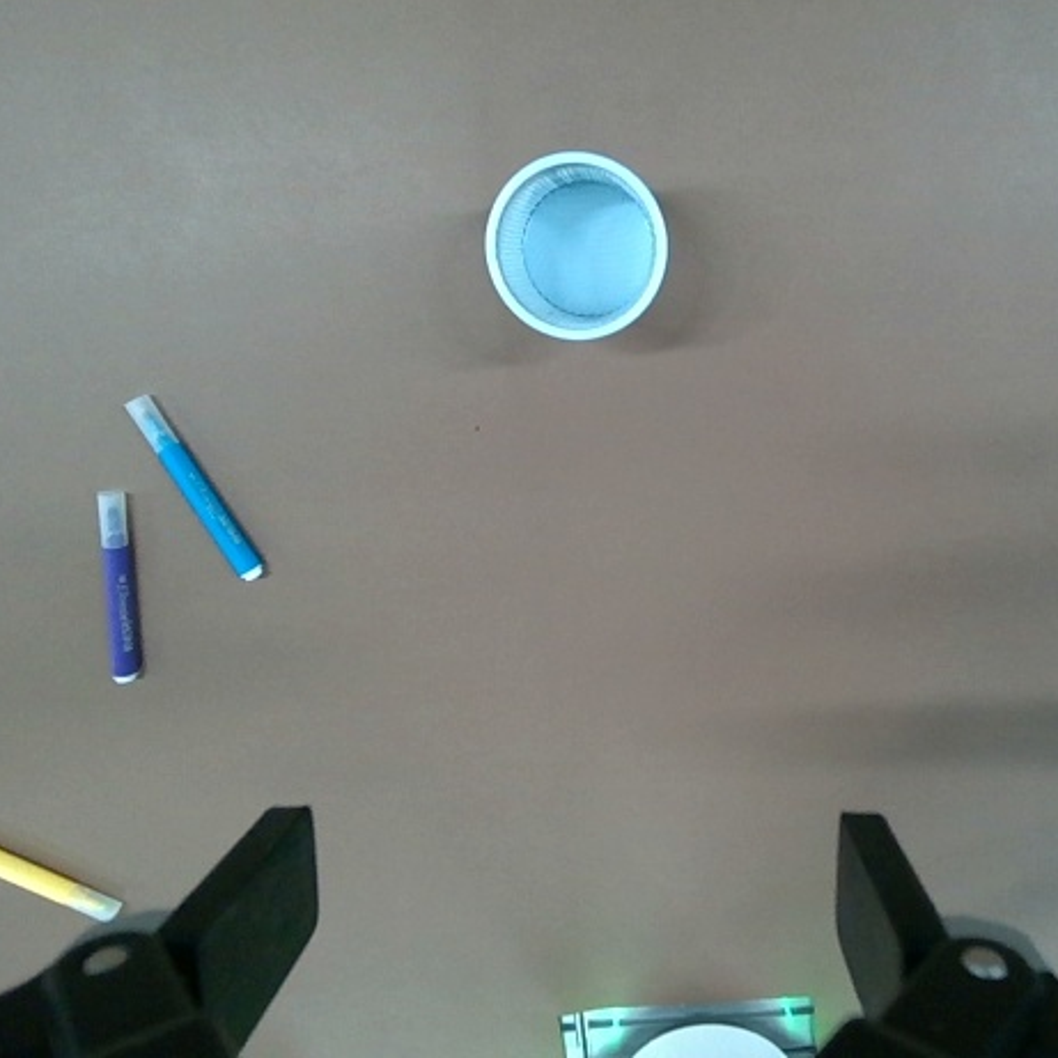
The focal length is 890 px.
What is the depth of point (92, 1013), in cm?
9.6
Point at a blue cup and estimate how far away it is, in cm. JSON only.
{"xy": [577, 230], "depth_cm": 52.1}
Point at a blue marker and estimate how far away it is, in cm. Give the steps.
Position in the image: (118, 558)
Endpoints: (113, 491), (126, 683)
Span in pixels = sqrt((126 - 113)**2 + (683 - 491)**2) = 192 px
Actual span ~ 13.2 cm
Distance from the camera = focal length * actual span / span in pixels = 890 * 13.2 / 192 = 61.2 cm
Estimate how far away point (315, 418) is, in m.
0.56
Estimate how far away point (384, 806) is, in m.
0.63
